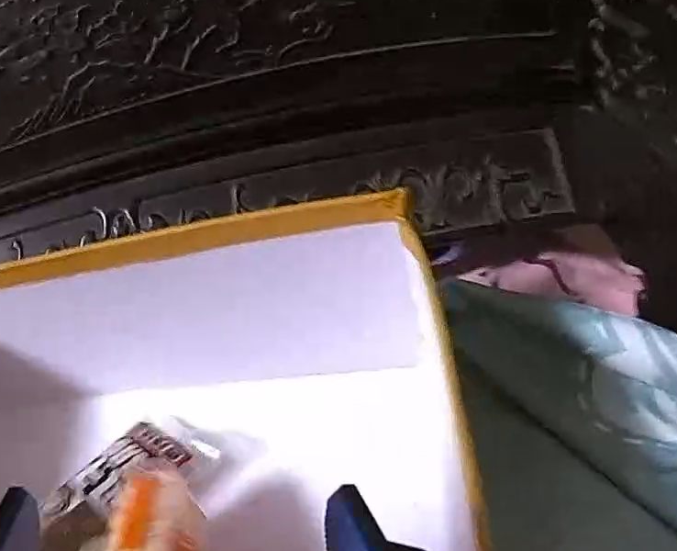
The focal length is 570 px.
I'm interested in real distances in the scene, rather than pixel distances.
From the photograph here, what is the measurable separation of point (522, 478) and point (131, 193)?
11.32 inches

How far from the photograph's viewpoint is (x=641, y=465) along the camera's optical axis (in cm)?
24.5

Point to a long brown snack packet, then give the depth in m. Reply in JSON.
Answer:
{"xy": [91, 488], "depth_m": 0.252}

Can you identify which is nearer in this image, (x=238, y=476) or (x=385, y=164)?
(x=238, y=476)

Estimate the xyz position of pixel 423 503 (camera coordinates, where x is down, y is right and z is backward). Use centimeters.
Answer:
(10.6, 4.5, -25.6)

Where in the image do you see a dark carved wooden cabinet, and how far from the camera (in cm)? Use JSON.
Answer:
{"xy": [238, 10], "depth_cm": 29.4}

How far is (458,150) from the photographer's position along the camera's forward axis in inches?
13.49

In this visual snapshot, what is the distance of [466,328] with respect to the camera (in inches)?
12.96

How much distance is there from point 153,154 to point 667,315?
1.046ft

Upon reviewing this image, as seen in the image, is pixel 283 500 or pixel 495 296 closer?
pixel 283 500

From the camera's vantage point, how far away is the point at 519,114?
1.120 feet

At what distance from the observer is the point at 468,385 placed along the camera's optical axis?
0.315 metres

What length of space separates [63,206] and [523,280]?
30.7cm

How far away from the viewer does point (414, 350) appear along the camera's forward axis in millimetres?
311

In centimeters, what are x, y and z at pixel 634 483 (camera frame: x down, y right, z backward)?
(9.3, 15.4, -24.2)

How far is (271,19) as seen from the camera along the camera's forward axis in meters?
0.301

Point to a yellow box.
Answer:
(450, 417)

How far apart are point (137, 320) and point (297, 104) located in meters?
0.160

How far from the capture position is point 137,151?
0.337 m
